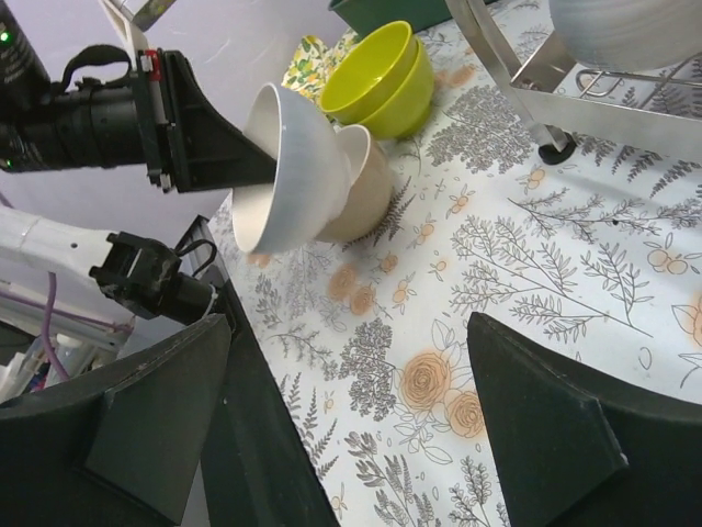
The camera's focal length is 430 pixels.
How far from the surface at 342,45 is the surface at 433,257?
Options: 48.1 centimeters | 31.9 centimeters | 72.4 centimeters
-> 48.1 centimeters
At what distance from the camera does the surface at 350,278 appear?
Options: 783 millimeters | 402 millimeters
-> 402 millimeters
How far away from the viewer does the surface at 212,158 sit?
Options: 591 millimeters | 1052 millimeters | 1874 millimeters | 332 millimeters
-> 332 millimeters
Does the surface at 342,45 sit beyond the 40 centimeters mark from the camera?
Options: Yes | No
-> Yes
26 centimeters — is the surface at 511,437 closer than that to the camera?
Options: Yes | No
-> Yes
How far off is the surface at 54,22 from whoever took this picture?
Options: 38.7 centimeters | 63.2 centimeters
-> 63.2 centimeters
